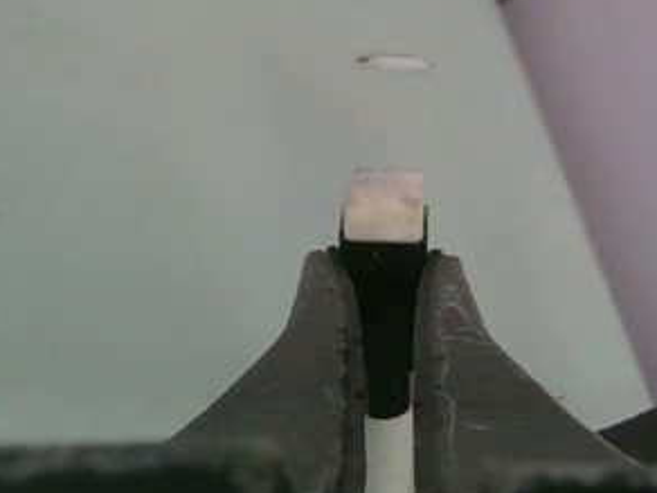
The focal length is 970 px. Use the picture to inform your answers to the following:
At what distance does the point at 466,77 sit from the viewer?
83.6cm

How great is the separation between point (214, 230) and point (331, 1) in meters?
0.27

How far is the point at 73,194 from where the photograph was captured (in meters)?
0.48

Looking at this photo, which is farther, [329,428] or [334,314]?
[334,314]

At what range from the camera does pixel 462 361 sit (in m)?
0.10

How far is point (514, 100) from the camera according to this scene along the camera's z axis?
882mm

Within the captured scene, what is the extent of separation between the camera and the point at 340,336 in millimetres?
110

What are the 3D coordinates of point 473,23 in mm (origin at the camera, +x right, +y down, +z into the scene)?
(138, -211, 896)

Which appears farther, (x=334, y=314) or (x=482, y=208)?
(x=482, y=208)

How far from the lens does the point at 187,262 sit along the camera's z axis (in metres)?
0.52

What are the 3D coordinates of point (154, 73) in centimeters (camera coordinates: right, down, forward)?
(-10.0, -10.1, 56.5)

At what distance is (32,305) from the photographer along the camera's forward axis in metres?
0.44

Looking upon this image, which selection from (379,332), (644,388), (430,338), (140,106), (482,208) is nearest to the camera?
(430,338)

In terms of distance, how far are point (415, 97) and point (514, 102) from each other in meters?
0.16

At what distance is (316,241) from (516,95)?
374 mm

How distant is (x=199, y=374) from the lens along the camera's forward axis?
0.49 metres

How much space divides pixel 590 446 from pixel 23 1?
50.1cm

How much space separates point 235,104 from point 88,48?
0.10m

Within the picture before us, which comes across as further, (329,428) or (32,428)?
(32,428)

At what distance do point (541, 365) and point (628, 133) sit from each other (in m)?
0.30

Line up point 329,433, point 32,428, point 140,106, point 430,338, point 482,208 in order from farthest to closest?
point 482,208
point 140,106
point 32,428
point 430,338
point 329,433

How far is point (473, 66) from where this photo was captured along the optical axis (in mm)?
855

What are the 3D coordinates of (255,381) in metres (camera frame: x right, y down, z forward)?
(-0.007, 0.013, 0.098)
